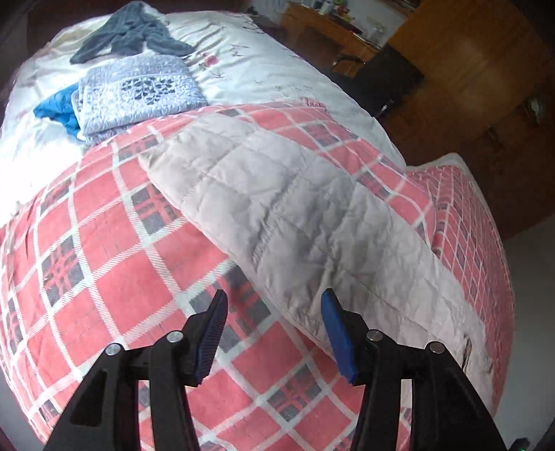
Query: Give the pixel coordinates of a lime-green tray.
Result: not in frame
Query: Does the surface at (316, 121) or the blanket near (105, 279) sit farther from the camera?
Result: surface at (316, 121)
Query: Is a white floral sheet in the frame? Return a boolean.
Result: true
